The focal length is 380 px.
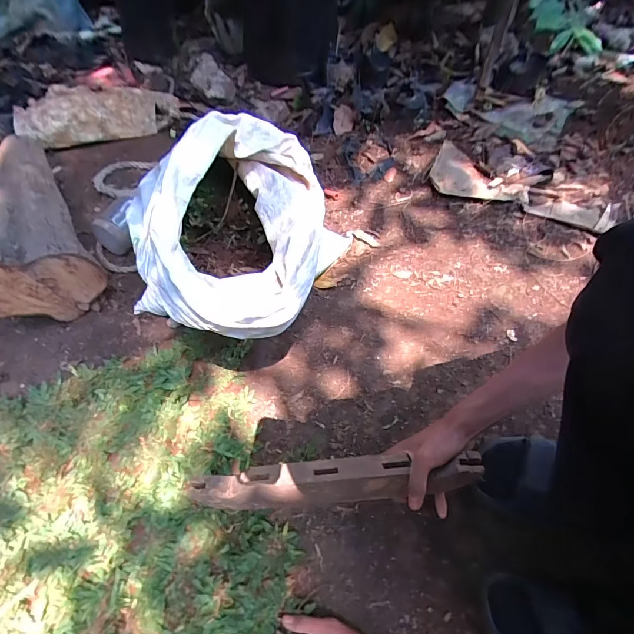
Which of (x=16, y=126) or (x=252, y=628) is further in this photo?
(x=16, y=126)

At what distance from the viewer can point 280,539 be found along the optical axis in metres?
0.51

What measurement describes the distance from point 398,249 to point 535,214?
303mm

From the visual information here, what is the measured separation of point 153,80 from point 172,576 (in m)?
1.77

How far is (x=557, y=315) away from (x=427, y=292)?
23.1cm

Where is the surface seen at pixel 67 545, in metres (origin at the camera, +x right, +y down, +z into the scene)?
(-0.387, 0.357, 0.540)

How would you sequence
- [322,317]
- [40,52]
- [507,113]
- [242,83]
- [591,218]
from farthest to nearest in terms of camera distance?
[40,52], [242,83], [507,113], [591,218], [322,317]

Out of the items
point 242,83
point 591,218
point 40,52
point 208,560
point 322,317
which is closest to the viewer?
point 208,560

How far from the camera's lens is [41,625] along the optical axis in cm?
48.1

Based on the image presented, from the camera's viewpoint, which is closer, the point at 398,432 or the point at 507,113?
the point at 398,432

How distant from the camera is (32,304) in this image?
734 mm

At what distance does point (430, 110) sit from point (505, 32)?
27.3 centimetres

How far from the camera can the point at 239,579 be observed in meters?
0.49

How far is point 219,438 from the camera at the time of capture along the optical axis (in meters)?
0.62

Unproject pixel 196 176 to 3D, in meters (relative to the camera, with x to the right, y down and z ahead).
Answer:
(-0.157, -0.176, 0.505)

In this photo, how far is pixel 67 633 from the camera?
47.0 centimetres

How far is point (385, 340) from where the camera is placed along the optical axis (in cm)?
70.8

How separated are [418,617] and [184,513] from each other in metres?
0.37

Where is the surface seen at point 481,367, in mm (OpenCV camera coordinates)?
(280, 92, 652)

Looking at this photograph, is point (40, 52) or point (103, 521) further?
point (40, 52)

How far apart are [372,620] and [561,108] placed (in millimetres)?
1240

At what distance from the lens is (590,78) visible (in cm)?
113.5

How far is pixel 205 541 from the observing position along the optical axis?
21.23 inches
